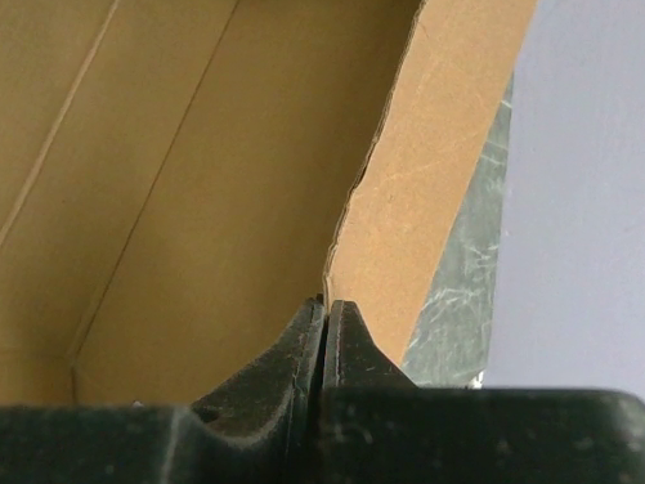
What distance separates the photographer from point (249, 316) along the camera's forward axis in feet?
0.747

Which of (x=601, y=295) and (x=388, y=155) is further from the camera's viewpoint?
(x=601, y=295)

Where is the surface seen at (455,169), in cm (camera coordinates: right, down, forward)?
(4.3, -2.4, 17.9)

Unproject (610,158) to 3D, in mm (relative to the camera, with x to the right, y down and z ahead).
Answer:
(291, -84, 547)

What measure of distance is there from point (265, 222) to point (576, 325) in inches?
19.66

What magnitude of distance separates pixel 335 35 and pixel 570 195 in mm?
426

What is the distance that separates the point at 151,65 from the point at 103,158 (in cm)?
5.2

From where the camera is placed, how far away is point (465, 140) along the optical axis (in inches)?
7.08

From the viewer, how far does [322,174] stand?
0.756 ft

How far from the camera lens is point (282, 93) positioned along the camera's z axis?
0.846ft

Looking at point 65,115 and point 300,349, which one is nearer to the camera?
point 300,349

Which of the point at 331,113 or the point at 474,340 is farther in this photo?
the point at 474,340

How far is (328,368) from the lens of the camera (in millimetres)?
95

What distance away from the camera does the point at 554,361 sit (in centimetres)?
64.6

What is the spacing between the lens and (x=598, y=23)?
1.716 feet

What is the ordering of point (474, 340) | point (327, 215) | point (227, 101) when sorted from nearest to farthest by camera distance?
point (327, 215) → point (227, 101) → point (474, 340)

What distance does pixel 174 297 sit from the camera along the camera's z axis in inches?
10.15

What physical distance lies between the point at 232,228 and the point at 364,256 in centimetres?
10.9

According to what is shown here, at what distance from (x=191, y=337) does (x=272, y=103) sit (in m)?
0.112

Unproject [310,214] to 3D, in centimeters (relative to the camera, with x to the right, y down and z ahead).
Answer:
(-0.4, -1.1, 22.8)

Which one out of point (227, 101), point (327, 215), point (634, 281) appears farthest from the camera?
point (634, 281)

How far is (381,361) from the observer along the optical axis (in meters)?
0.098

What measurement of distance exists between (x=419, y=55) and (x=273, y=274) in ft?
0.360
